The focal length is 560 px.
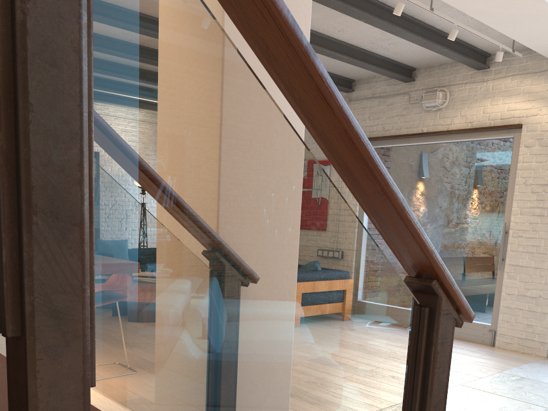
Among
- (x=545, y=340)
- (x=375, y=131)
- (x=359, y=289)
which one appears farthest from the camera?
(x=375, y=131)

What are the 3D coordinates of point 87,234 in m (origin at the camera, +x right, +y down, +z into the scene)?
(-0.26, 0.04, 0.77)

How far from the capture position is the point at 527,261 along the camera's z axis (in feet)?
18.9

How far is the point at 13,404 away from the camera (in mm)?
755

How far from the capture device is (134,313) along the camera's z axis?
33.8 inches

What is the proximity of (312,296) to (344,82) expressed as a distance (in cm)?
668

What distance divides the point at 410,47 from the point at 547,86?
138 centimetres

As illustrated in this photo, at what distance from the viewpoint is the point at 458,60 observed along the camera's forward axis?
19.8 feet

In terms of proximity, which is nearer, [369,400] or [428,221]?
[369,400]

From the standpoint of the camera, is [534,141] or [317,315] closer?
[317,315]

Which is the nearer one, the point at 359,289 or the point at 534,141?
the point at 359,289

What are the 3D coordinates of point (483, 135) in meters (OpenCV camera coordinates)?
(2.23, -0.72, 6.30)

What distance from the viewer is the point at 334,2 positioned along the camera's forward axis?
4.66 meters

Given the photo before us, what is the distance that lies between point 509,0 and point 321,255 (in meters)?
3.92

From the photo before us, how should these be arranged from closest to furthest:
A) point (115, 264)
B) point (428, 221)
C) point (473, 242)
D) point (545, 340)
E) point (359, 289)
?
point (115, 264)
point (359, 289)
point (545, 340)
point (473, 242)
point (428, 221)

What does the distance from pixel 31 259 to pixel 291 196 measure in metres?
0.51

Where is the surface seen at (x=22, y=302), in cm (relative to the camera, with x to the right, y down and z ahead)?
(-33, 12, 72)

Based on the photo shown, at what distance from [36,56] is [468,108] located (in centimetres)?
623

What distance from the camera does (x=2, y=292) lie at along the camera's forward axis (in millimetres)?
716

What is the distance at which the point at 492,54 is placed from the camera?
247 inches

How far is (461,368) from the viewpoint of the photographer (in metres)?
4.95

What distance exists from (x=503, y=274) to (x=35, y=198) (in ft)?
19.6

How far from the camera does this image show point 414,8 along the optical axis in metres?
5.14
